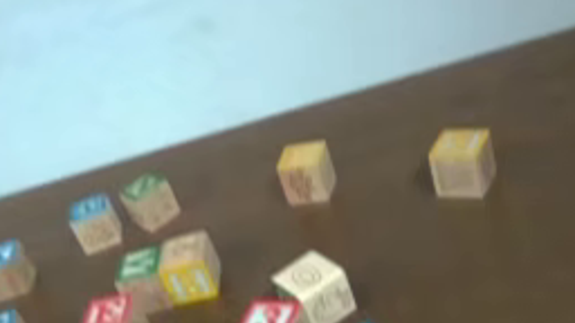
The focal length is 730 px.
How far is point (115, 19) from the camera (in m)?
0.61
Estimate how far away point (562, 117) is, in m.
0.49
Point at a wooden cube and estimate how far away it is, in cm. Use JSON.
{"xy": [463, 162], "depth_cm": 44.9}
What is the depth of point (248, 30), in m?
0.61
